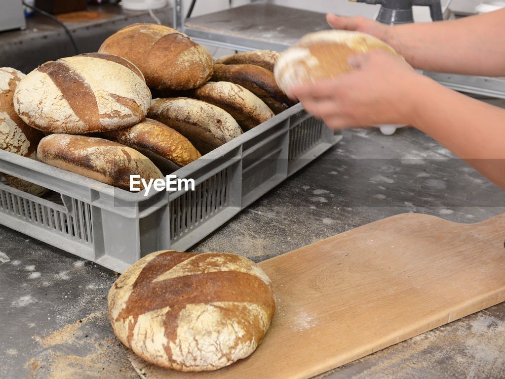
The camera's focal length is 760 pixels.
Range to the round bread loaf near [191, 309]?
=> I'd say 92.7 cm.
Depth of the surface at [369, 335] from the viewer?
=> Approximately 97.9 cm.
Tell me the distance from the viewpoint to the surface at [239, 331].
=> Somewhere near 92.3 cm.
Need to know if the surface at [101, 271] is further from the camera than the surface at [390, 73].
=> yes
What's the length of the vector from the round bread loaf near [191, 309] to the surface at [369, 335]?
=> Around 23.6 cm.
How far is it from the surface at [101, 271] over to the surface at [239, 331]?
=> Around 28.3 cm.
